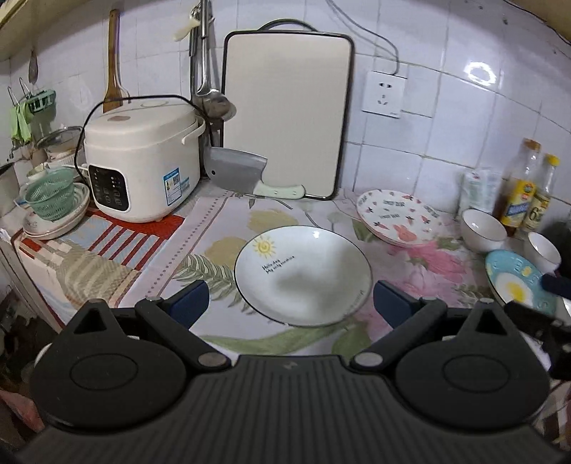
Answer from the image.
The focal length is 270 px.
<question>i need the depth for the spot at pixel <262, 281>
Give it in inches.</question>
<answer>15.8 inches.</answer>
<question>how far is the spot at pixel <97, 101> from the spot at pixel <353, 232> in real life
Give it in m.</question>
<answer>0.837 meters.</answer>
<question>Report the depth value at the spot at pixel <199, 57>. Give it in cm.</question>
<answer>50.6 centimeters.</answer>
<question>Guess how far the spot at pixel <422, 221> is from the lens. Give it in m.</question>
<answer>0.546 meters.</answer>
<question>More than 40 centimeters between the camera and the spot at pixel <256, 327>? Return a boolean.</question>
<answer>False</answer>
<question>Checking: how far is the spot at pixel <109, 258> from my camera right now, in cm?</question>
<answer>41.1 centimeters.</answer>
